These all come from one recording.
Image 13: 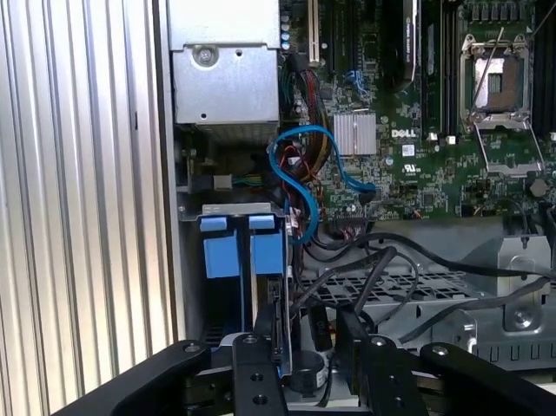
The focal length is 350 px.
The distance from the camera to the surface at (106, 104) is 14.0 in.
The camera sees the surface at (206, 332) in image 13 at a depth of 11.8 in.
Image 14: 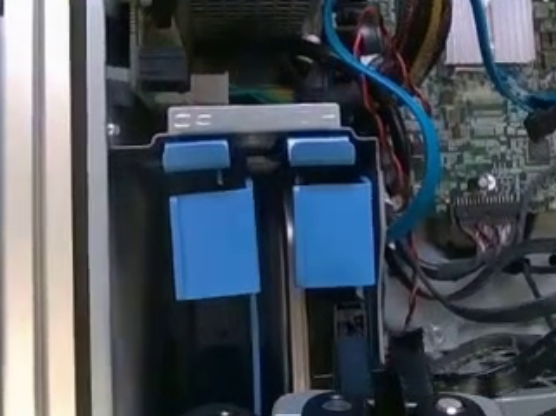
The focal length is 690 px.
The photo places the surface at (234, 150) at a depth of 7.1 in.
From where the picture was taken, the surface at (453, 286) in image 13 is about 13.0 in away.
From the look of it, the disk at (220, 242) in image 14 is 6.8 in from the camera.
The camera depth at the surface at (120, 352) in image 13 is 14.7 in.
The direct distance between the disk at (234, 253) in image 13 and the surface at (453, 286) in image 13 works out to 9.0 in.
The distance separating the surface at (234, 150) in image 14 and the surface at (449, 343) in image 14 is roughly 7.4 in.
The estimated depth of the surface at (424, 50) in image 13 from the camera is 13.5 in.
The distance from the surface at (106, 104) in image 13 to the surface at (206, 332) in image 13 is 10.0 in.
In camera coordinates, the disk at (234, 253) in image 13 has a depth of 8.8 in.
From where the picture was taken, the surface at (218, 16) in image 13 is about 7.9 in away.
